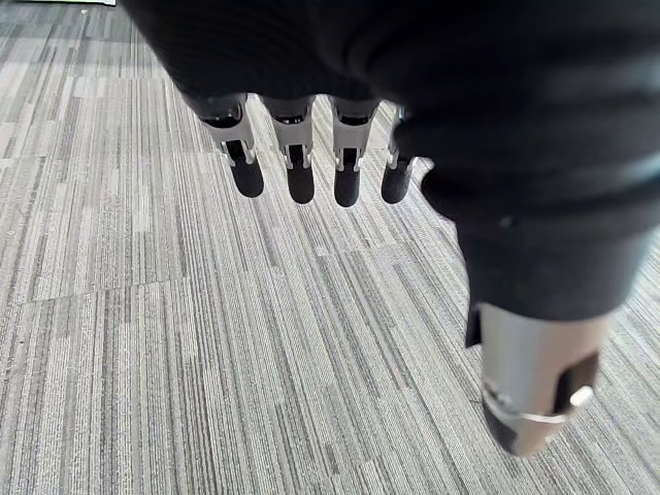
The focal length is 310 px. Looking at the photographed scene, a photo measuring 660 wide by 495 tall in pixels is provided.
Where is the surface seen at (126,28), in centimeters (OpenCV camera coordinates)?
(-94.8, -101.5, 139.0)

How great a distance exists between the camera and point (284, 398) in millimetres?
601

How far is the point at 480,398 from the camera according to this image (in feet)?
2.256

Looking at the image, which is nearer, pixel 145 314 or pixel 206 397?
pixel 206 397

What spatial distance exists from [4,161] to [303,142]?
1.096 metres

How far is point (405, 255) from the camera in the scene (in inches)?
35.61

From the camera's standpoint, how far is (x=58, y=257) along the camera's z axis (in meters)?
0.677

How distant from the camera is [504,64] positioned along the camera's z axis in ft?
0.114

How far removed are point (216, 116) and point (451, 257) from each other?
0.935 meters

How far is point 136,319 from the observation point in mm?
633

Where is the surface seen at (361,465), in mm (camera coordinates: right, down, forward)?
(40, 375, 560)

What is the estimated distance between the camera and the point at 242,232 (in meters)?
0.823

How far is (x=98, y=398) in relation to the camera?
21.21 inches

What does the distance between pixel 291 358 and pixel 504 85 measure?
26.33 inches

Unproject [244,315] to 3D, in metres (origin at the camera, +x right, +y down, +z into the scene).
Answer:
(-0.206, 0.129, 0.686)

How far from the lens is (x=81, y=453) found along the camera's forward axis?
489 mm

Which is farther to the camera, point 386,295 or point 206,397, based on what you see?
point 386,295

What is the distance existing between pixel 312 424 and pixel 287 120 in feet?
1.954

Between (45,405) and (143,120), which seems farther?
(143,120)

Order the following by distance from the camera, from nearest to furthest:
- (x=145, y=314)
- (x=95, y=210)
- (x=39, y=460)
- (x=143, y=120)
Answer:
(x=39, y=460) < (x=145, y=314) < (x=95, y=210) < (x=143, y=120)

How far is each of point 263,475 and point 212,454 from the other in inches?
3.63

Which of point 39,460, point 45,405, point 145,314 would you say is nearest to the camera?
point 39,460

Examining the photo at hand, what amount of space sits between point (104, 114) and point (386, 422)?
1197 mm
